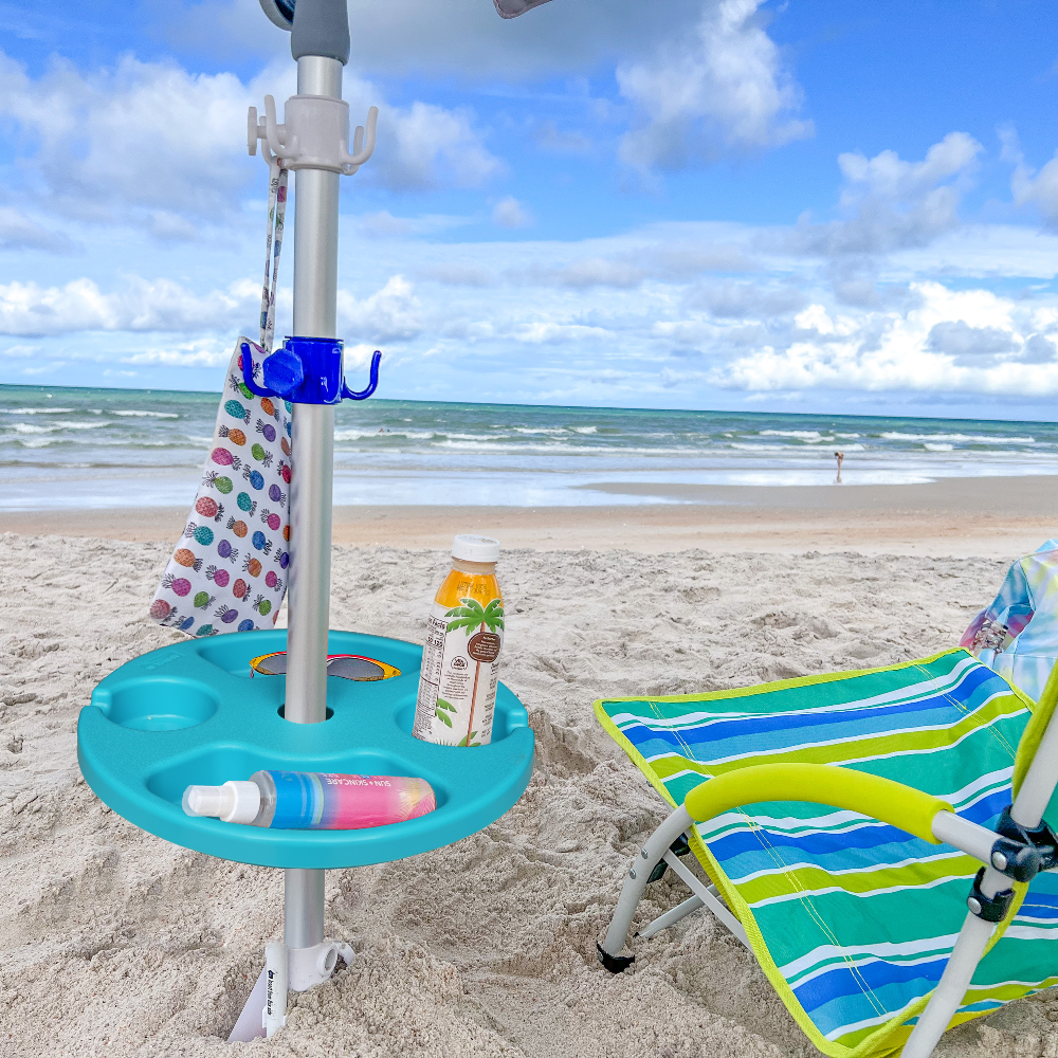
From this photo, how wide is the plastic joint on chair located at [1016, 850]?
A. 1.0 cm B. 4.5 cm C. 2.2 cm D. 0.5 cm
B
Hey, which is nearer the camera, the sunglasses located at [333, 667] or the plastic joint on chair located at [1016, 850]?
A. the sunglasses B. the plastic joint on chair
B
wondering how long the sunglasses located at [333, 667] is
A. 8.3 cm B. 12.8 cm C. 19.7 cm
B
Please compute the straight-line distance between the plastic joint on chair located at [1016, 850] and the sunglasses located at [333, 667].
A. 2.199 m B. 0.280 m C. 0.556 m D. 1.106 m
C
